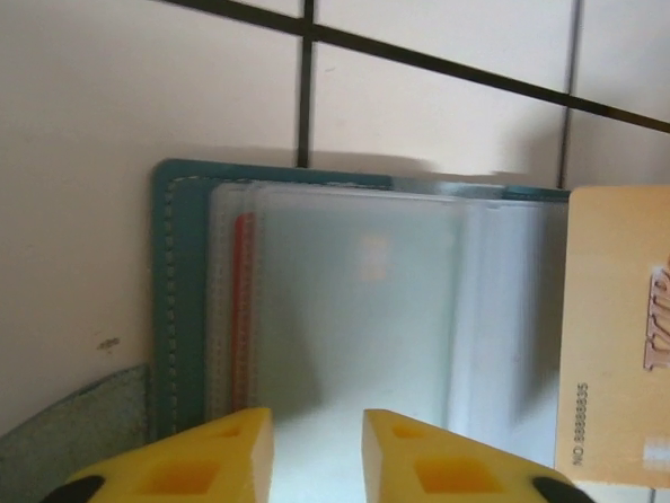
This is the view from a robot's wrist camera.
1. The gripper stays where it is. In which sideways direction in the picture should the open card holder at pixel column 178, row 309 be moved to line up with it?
Right.
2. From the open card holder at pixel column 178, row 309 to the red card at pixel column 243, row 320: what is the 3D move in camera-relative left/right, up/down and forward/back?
Right: 1.2 centimeters, down: 0.3 centimeters, forward: 0.4 centimeters.
